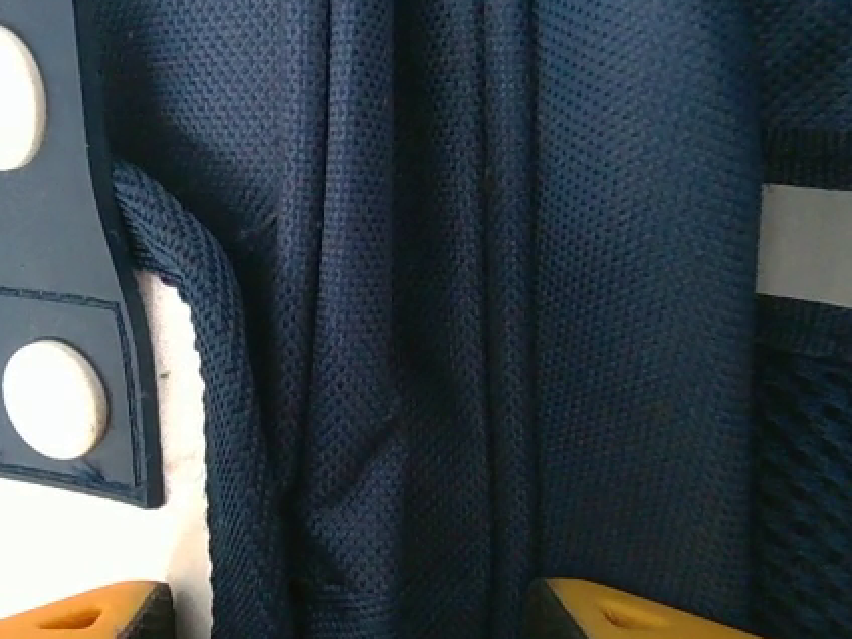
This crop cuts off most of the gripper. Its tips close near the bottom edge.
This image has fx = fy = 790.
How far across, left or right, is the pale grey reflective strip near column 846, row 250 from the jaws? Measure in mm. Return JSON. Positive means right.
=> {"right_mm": 45}
